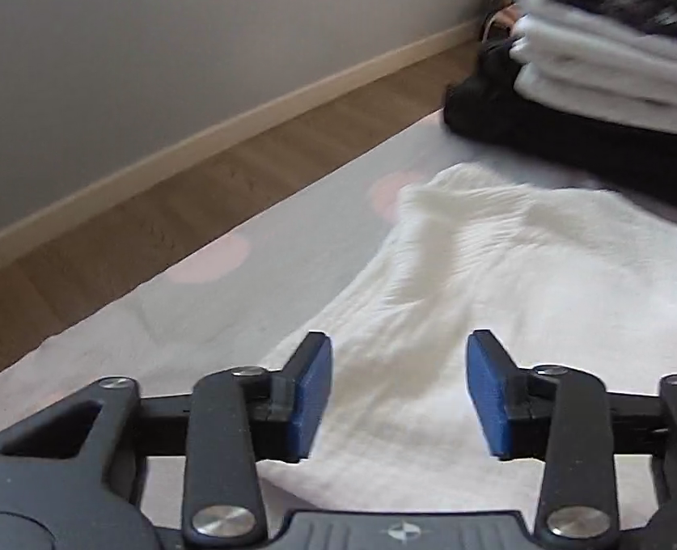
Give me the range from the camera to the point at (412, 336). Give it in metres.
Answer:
0.350 m
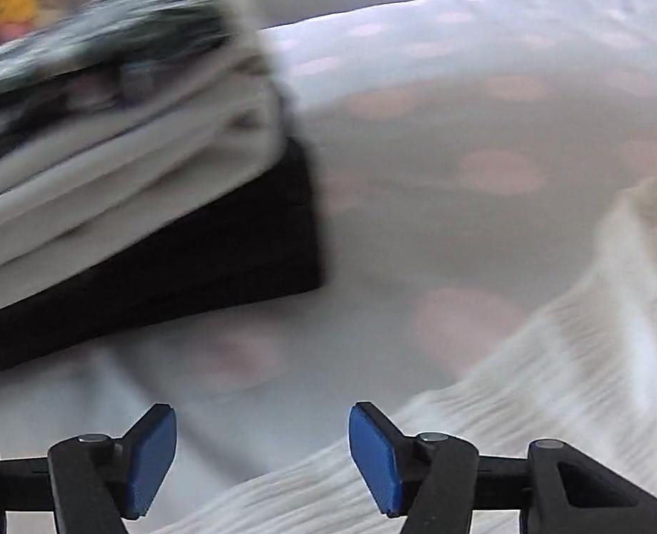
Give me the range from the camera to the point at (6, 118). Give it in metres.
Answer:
0.227 m
